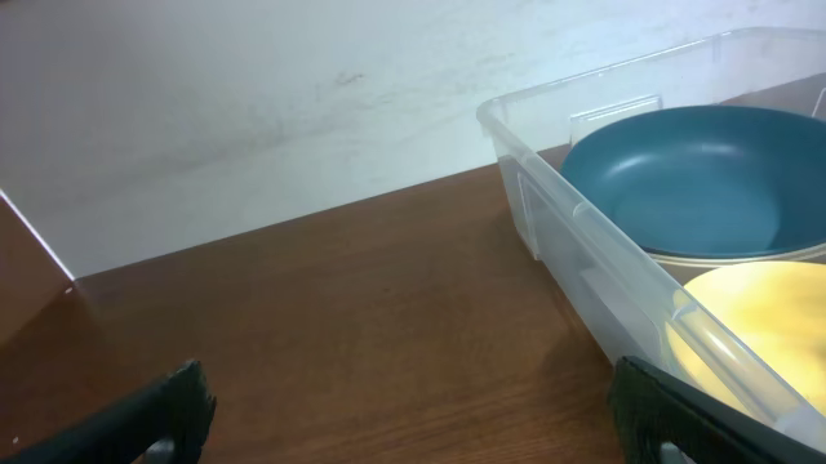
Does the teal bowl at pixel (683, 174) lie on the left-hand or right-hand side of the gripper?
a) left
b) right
b) right
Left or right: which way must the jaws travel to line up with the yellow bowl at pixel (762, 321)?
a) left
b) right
b) right
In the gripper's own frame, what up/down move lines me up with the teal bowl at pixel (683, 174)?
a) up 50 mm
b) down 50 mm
b) down 50 mm
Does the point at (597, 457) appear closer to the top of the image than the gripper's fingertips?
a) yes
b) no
b) no
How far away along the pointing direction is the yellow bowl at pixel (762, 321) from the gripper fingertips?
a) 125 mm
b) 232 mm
a) 125 mm
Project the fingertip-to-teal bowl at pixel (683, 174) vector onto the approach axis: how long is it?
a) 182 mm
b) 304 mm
b) 304 mm
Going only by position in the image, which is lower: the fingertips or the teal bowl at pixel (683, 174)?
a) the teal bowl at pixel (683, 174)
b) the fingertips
b) the fingertips
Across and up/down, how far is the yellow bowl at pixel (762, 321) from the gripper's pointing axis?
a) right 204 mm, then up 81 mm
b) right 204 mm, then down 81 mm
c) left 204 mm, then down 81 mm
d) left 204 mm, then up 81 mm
b) right 204 mm, then down 81 mm
